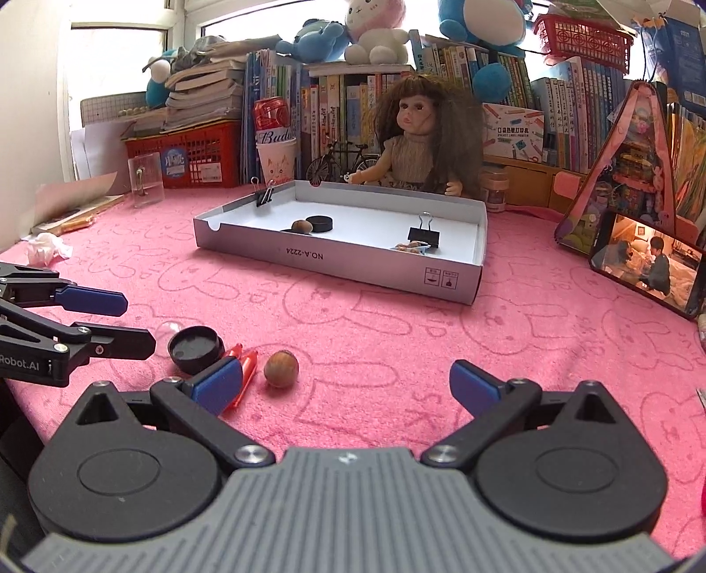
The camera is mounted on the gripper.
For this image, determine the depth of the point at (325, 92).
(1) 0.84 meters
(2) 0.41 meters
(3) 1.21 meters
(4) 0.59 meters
(4) 0.59 meters
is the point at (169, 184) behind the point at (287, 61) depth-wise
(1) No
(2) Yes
(2) Yes
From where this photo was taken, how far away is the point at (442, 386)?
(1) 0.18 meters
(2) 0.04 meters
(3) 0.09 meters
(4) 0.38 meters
(1) 0.18 meters
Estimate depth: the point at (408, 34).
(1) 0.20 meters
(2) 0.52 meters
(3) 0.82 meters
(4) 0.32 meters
(2) 0.52 meters
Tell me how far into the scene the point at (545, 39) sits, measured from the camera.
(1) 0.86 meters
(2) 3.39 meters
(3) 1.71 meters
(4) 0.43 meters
(4) 0.43 meters
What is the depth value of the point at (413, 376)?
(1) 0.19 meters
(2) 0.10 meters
(1) 0.19 meters
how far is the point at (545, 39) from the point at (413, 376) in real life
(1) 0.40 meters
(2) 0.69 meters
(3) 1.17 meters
(2) 0.69 meters
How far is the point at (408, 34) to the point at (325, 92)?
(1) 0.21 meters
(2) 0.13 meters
(1) 0.21 meters
